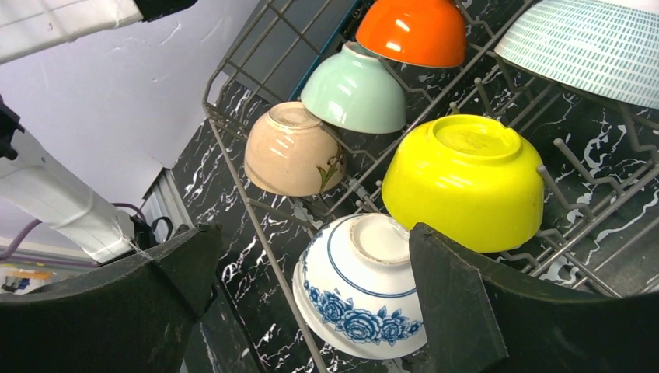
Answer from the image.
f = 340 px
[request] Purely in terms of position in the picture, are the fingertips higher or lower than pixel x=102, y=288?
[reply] Higher.
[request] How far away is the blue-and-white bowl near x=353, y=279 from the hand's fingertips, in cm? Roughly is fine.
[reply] Roughly 8 centimeters.
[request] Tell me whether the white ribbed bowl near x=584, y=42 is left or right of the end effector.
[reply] Right.
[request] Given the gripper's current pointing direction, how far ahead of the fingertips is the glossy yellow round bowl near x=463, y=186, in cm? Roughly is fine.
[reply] Roughly 5 centimeters.
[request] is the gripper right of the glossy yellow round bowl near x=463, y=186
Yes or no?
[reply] No.
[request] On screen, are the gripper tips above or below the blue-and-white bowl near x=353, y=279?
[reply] Above.
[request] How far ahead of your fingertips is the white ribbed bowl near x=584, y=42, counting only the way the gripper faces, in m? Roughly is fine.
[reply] Roughly 0.09 meters.
